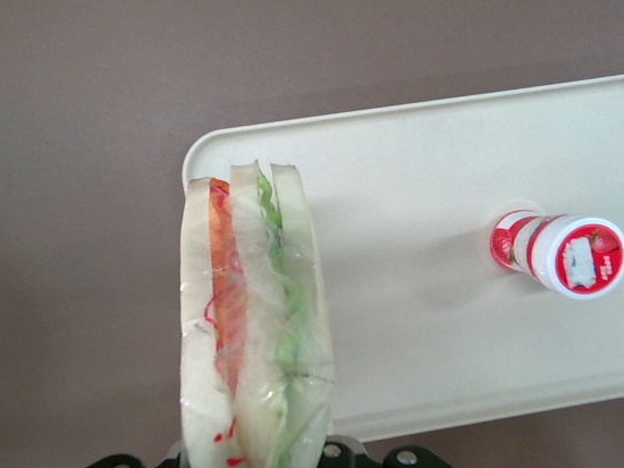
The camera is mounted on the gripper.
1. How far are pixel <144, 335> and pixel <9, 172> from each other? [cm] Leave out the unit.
16
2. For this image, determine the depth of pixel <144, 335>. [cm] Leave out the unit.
35
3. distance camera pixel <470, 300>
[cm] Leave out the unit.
36
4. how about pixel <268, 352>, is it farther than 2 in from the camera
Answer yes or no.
Yes
